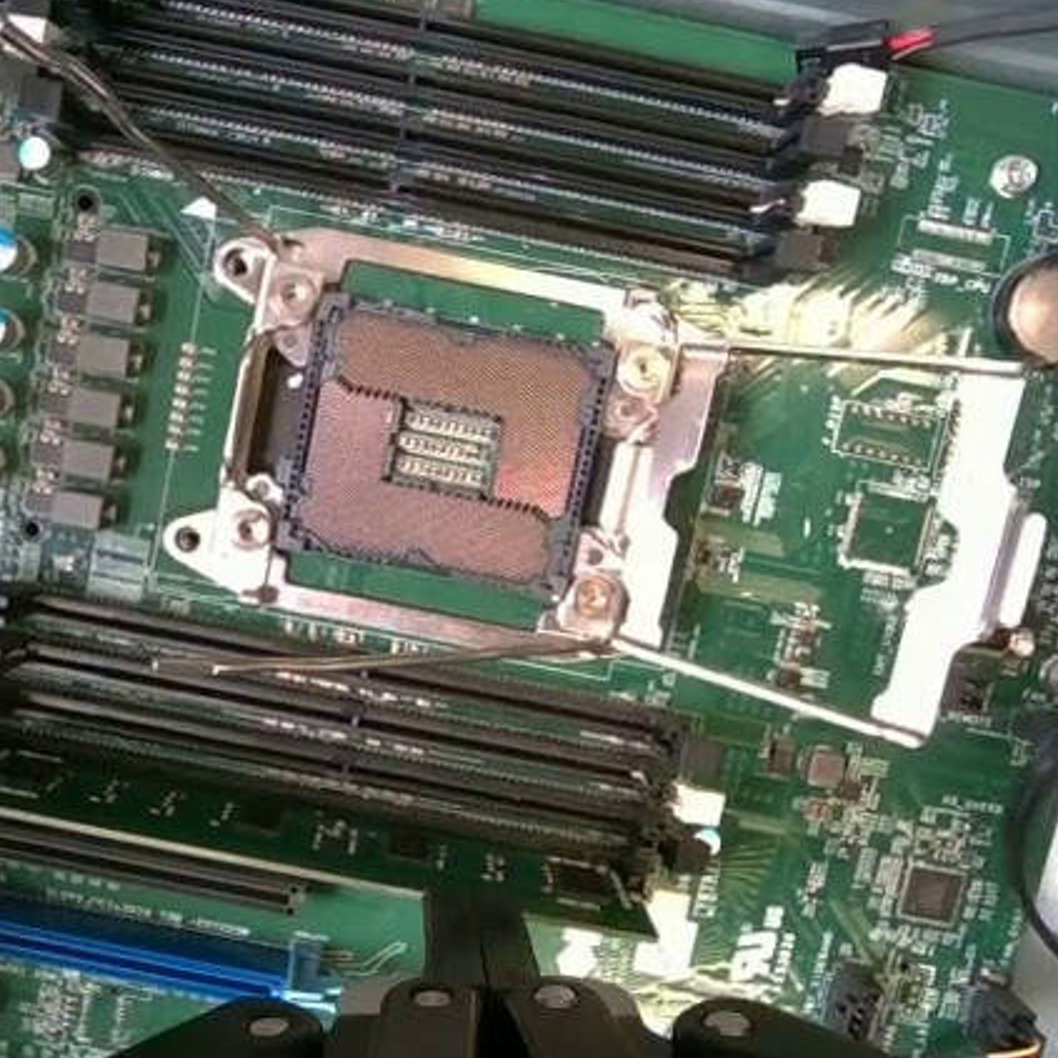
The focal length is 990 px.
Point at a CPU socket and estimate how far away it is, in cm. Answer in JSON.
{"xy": [403, 436], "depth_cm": 19.8}
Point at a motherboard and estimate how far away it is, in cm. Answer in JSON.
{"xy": [576, 493], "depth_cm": 19.7}
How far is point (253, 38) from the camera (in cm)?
18.8
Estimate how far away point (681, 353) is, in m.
0.192
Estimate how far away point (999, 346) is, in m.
0.195
